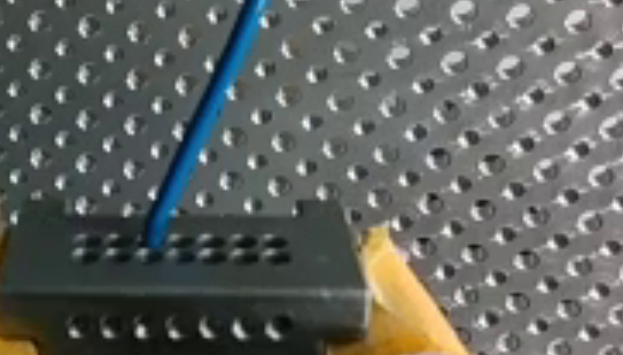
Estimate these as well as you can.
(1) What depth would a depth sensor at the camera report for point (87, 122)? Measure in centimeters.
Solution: Estimated at 41.7 centimeters.
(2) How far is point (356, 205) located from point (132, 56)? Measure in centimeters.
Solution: ~10.9 centimeters
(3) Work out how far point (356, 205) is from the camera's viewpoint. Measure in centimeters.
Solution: That's 42.8 centimeters.
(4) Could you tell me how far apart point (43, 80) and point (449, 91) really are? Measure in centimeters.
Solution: It's about 15.9 centimeters.
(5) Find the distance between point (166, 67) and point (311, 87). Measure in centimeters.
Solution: ~5.7 centimeters
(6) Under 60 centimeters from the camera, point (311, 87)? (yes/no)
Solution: yes
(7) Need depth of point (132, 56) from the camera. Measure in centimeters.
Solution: Roughly 40.0 centimeters.
